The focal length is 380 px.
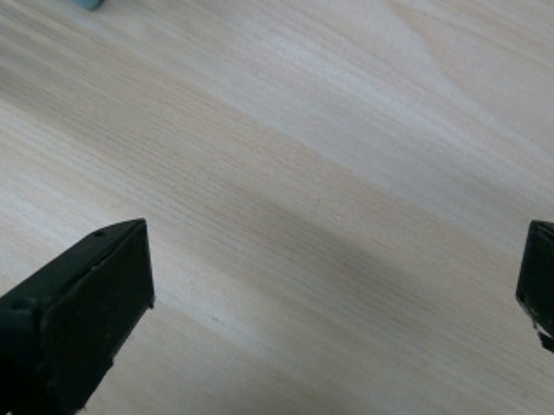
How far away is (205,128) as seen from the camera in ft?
0.499

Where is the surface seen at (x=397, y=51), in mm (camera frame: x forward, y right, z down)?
(149, 49, -63)

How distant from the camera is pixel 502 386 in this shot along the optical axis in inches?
5.40

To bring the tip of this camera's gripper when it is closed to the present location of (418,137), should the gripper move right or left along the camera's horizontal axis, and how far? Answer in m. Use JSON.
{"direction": "right", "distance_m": 0.040}

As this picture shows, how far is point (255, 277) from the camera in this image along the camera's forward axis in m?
0.147

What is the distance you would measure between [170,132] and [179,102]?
12 mm

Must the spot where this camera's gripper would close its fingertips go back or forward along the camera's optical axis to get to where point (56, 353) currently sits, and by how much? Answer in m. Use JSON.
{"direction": "back", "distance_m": 0.052}

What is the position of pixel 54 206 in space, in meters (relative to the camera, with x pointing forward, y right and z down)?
(0.154, -0.088, 0.000)

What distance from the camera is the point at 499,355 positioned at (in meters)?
0.138

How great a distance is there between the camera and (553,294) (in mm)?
74

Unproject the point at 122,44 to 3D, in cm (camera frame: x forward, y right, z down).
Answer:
(15.7, -6.3, -6.7)

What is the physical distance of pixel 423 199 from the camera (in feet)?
0.473

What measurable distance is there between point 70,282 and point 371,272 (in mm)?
107

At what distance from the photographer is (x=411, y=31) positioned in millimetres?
149

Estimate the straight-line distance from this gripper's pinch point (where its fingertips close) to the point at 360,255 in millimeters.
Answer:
39

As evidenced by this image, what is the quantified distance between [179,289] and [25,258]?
0.063 meters

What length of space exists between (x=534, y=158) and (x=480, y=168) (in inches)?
0.86

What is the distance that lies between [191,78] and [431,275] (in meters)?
0.123

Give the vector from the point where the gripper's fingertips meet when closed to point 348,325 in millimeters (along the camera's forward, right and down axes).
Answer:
(31, 12, 39)

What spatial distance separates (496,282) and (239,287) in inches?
3.90

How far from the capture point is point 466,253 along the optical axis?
0.141 m

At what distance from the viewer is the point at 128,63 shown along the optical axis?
15.6 cm
